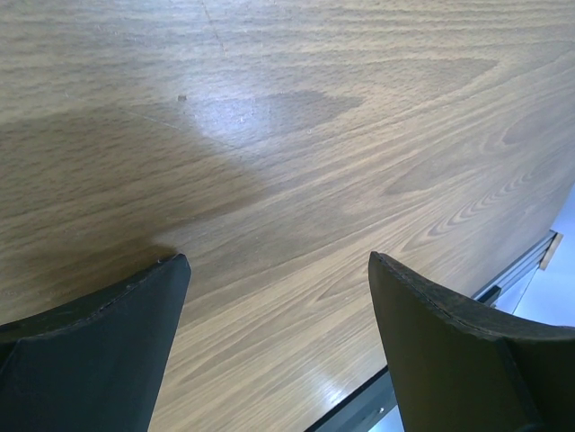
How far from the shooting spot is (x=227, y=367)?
0.211 metres

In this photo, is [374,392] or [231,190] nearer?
[231,190]

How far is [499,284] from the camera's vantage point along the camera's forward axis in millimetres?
574

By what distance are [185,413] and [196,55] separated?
0.635 feet

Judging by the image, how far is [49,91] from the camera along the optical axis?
9.6 cm

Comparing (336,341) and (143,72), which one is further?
(336,341)

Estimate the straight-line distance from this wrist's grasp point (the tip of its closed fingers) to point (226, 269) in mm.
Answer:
34

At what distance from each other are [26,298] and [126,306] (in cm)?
4.9

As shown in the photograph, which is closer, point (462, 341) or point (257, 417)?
point (462, 341)

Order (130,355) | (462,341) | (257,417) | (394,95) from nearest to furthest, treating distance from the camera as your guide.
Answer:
(462,341) < (130,355) < (394,95) < (257,417)

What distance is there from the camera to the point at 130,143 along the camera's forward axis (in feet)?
0.379

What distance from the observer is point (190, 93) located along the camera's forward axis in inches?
4.73

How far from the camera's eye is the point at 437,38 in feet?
0.614

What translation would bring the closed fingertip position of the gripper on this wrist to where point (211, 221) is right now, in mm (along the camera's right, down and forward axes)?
(-28, -16, 2)

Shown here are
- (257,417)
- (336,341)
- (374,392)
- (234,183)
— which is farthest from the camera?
(374,392)

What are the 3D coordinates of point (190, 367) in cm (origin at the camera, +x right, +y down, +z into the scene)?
(-5.4, 7.9, 18.8)

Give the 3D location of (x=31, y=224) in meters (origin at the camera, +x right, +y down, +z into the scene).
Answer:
(-0.081, 0.001, 0.108)

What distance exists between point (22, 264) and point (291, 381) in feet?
0.699

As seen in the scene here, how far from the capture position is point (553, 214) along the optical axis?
590 mm

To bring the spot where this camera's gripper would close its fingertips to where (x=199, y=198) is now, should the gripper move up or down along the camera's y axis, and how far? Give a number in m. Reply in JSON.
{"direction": "up", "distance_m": 0.025}

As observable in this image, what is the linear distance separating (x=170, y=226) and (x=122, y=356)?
57 millimetres

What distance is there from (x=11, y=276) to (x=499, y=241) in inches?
19.80

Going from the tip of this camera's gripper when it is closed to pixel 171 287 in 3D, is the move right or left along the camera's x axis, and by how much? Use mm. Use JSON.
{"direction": "left", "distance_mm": 39}

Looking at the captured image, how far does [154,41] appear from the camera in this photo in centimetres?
10.6

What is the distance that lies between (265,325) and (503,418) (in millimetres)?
163

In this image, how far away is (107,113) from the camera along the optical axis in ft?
0.351

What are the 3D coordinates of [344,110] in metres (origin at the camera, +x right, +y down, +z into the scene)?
(0.026, -0.053, 0.170)
